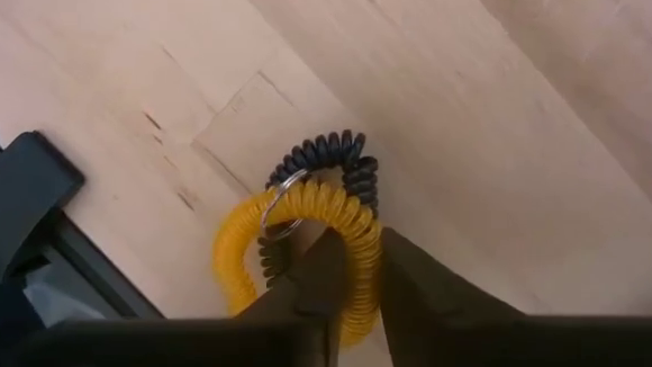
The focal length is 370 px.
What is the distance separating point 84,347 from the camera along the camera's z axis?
3.5 centimetres

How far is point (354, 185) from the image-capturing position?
10.1 cm

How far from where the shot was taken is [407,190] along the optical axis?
0.11 m

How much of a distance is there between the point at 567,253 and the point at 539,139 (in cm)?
3.7

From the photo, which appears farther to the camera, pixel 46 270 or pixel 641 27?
pixel 46 270

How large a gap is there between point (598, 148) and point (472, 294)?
6.7 cm

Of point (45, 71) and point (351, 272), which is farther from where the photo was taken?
point (45, 71)

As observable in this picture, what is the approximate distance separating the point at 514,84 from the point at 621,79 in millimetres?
27

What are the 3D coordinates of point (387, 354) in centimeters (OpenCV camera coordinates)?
(2.2, 6.0, 12.8)

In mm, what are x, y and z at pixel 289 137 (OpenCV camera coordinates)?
(-12, -14, 116)

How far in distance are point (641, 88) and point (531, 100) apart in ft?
0.09

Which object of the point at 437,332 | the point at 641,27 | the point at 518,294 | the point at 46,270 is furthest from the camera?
the point at 46,270

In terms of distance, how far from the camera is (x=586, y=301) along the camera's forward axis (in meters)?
0.11

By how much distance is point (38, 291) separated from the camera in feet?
0.48

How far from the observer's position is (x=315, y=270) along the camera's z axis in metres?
0.08

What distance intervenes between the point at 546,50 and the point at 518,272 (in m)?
0.07

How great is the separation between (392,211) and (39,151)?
4.79 inches

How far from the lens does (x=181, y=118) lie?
0.12 metres

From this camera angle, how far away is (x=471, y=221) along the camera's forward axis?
112mm

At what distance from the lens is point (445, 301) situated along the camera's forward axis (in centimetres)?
6.4

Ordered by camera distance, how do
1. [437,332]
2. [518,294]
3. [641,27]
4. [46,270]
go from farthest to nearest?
1. [46,270]
2. [518,294]
3. [641,27]
4. [437,332]

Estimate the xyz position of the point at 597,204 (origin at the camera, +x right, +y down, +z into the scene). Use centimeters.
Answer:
(7.9, 0.6, 10.5)

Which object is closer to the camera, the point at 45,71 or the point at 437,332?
the point at 437,332
